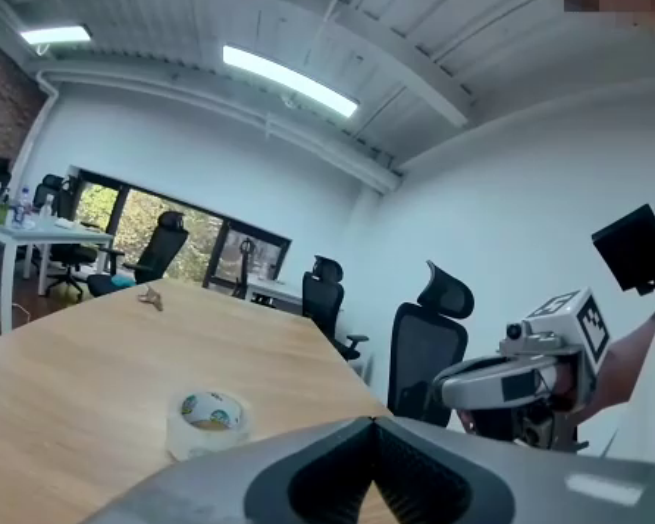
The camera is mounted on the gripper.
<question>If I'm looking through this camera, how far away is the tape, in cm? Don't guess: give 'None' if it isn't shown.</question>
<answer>21.4 cm</answer>
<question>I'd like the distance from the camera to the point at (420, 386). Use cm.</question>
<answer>57.2 cm</answer>
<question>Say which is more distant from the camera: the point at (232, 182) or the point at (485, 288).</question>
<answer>the point at (232, 182)</answer>
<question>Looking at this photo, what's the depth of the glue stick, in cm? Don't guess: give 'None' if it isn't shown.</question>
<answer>None</answer>
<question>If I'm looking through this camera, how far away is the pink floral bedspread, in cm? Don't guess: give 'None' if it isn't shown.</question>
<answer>None</answer>
